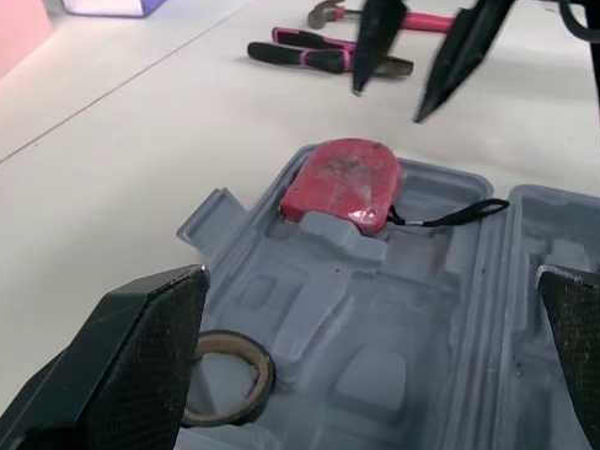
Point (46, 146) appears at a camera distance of 36 centimetres.
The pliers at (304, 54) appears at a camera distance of 46 centimetres.
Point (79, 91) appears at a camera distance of 43 centimetres.
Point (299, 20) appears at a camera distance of 57 centimetres.
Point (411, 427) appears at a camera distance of 18 centimetres.
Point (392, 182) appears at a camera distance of 28 centimetres.
